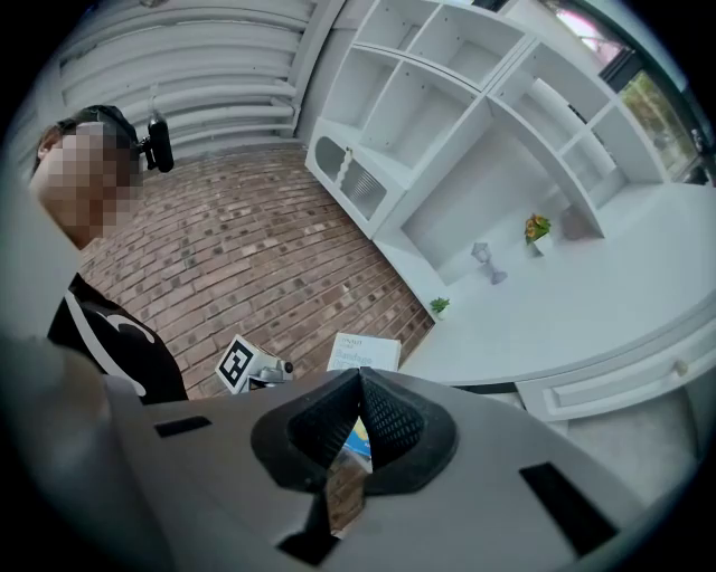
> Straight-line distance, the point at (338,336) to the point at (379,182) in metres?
I'd say 0.625 m.
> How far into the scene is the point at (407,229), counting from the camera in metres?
The depth is 0.941 m.
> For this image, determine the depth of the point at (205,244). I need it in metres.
Estimated at 0.562 m.
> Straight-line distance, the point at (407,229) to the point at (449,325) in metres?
My estimate is 0.590 m.
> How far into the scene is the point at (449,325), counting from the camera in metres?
Estimated at 0.613 m.
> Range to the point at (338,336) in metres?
Approximately 0.221 m.
